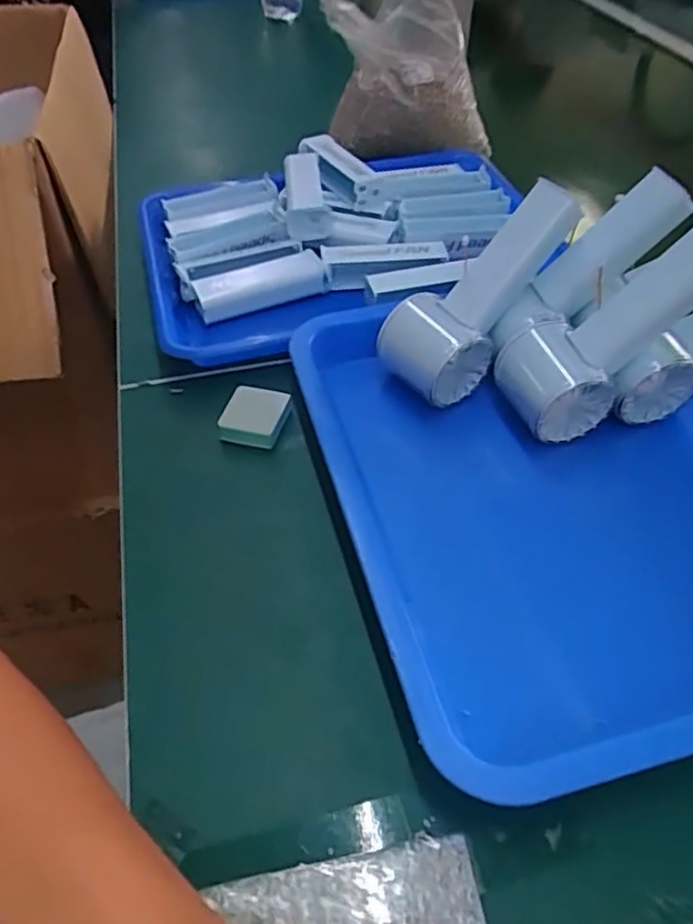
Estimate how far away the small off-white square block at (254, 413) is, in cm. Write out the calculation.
Opposite edges: (223, 410), (284, 424)
Real size ~ 4.2 cm
Apparent size = sqrt((284 - 223)**2 + (424 - 410)**2) = 63 px
Focal length ~ 660 px
Depth = focal length * real size / apparent size = 660 * 4.2 / 63 = 44.0 cm
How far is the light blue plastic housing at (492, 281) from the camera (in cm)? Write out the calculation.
Opposite edges: (563, 188), (405, 382)
Real size ~ 16.3 cm
Apparent size = sqrt((563 - 405)**2 + (382 - 188)**2) = 250 px
Depth = focal length * real size / apparent size = 660 * 16.3 / 250 = 43.0 cm
